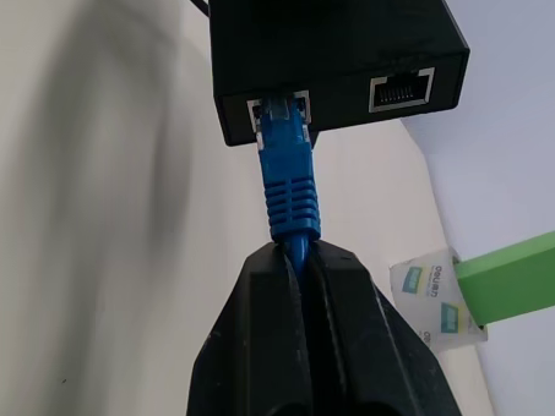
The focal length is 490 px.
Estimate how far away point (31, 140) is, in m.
0.169
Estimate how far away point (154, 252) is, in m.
0.199
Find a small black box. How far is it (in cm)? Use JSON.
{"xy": [363, 36], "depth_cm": 12.4}
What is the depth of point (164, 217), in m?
0.213
